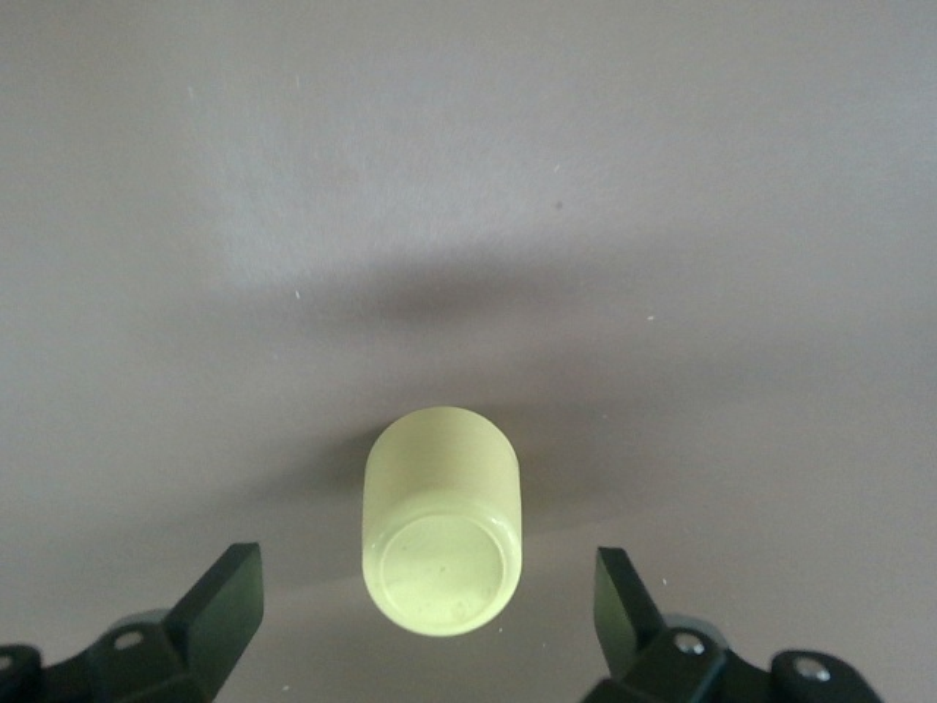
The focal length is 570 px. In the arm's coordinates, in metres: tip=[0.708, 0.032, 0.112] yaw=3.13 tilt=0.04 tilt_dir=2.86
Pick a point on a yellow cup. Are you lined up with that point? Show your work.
Yellow cup: at (441, 526)
Spot straight below the gripper: (436, 513)
Error right in the image ≈ 0.001 m
Error up in the image ≈ -0.005 m
Image right, in the arm's axes = (cos(yaw), sin(yaw)) = (cos(3.13), sin(3.13)) = (-1.000, 0.012)
Image up, in the arm's axes = (-sin(yaw), cos(yaw)) = (-0.012, -1.000)
Move = error right × image right + error up × image up = 0.001 × (-1.000, 0.012) + (-0.005) × (-0.012, -1.000) = (-0.001, 0.005) m
New position = tip + move = (0.708, 0.032) + (-0.001, 0.005) = (0.707, 0.037) m
Length of the move = √((-0.001)² + 0.005²) = 0.005 m
Lined up (within 0.02 m)? 0.005 < 0.02, so yes
